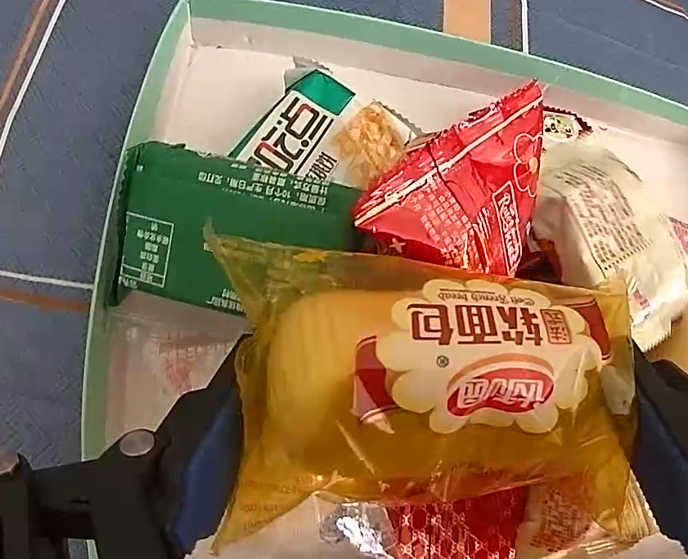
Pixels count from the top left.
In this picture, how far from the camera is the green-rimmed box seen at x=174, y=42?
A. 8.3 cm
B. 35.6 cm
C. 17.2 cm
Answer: C
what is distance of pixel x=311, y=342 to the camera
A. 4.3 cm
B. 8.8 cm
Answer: B
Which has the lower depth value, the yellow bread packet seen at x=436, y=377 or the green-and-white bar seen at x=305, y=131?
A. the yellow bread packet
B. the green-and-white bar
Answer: A
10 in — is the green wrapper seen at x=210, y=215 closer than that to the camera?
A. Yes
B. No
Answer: A
